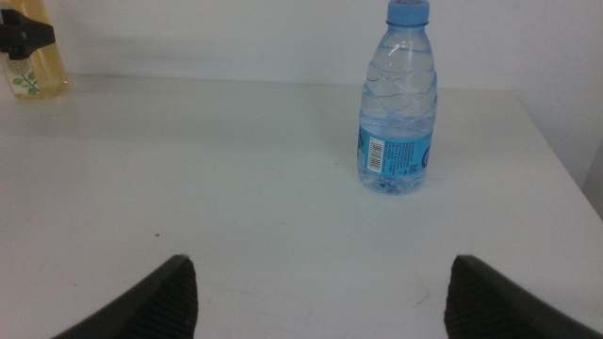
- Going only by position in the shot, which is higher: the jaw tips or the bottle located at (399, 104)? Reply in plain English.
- The bottle located at (399, 104) is higher in the shot.
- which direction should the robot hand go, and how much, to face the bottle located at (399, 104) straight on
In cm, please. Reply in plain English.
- 6.9cm right and 0.3cm up to line up with the bottle located at (399, 104).
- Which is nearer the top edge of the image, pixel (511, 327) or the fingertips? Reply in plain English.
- The fingertips are closer to the top edge than pixel (511, 327).
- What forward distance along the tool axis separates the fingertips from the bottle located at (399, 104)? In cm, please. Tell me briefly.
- 23.3cm forward.
